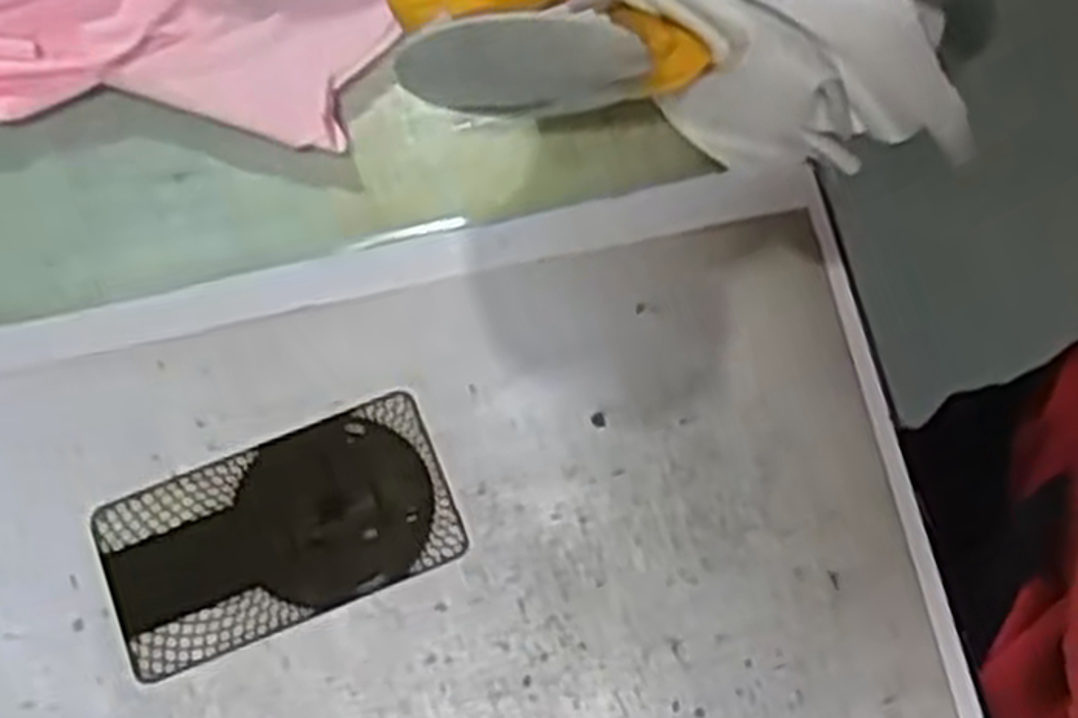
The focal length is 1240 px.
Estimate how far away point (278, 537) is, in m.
0.31
